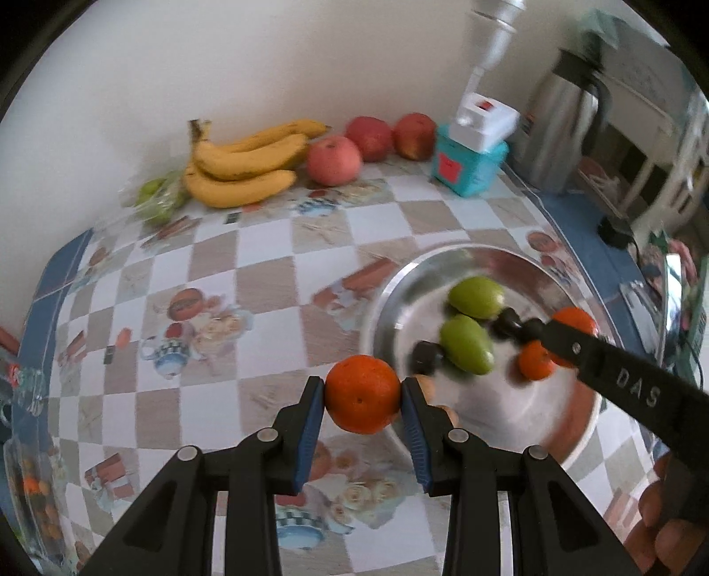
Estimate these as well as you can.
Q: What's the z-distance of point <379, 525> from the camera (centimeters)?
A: About 16.1 cm.
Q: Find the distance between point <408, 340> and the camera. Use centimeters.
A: Estimated at 23.4 cm.
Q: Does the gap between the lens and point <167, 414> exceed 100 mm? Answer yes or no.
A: Yes.
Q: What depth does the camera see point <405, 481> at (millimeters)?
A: The depth is 179 mm.
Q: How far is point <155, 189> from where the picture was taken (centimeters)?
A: Around 33.2 cm.
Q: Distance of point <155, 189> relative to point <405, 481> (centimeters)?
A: ~53.3 cm
